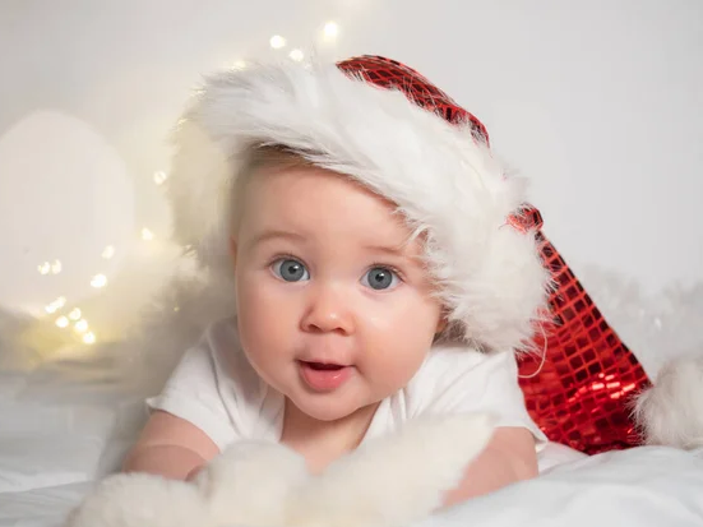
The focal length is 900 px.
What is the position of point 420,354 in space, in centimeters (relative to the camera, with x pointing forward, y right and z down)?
(113, 9, 11)

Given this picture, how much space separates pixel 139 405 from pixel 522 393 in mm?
604

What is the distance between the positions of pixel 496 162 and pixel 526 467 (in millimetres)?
387

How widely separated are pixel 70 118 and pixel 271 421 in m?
1.39

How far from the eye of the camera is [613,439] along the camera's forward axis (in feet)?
4.52

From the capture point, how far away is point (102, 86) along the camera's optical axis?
2.35 meters

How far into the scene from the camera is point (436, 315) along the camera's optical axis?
3.78ft

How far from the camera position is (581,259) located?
225cm

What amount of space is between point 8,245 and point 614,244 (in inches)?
62.0

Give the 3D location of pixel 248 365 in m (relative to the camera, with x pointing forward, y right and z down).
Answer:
(1.31, -0.15, 0.15)

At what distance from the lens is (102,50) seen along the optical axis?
2330mm

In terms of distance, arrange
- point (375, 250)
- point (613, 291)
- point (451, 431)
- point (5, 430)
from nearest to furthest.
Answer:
point (451, 431) → point (375, 250) → point (5, 430) → point (613, 291)

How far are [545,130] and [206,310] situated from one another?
111cm

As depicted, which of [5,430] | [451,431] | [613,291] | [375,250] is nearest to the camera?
[451,431]

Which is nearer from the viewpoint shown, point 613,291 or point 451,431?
point 451,431

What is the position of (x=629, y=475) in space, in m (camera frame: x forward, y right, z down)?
(0.97, 0.30, 0.23)

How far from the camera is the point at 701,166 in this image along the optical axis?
233 cm

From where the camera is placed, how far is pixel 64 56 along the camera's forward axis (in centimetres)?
233

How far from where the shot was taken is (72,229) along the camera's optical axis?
240 centimetres

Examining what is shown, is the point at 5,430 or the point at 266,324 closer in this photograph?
the point at 266,324

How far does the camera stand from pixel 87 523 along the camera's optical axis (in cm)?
82

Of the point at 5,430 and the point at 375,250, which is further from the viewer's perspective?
the point at 5,430

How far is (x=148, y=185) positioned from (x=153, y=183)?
16 mm
